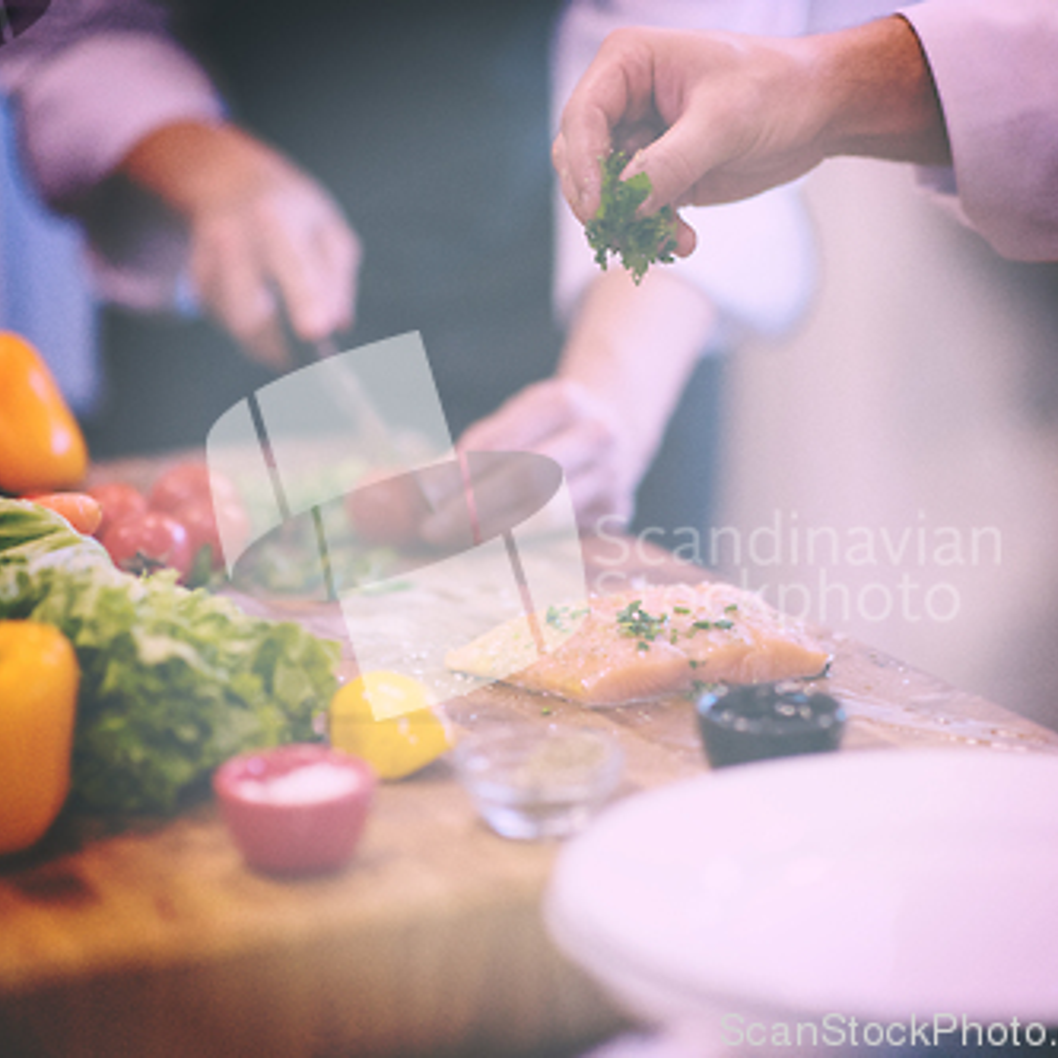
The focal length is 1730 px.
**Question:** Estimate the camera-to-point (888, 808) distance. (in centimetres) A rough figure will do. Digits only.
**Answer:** 60

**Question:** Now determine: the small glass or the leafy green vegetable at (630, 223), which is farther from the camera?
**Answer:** leafy green vegetable

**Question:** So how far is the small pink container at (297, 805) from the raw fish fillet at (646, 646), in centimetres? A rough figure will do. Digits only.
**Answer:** 28

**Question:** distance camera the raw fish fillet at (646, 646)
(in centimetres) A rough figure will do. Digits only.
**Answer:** 88

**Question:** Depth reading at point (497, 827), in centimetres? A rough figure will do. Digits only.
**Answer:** 68

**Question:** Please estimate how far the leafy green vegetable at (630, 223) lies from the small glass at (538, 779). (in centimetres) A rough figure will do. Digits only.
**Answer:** 27

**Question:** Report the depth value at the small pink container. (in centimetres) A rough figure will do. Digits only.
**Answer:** 63

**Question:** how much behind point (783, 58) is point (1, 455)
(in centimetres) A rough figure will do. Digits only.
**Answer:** 18

